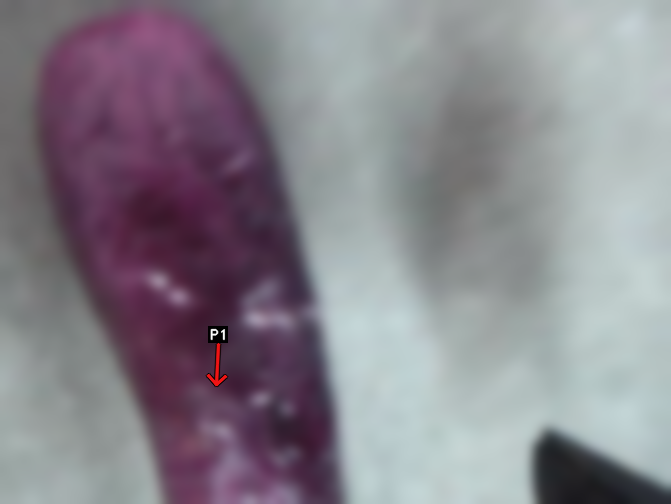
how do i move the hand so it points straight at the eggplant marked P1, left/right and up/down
7 millimeters to the left, then 14 millimeters up

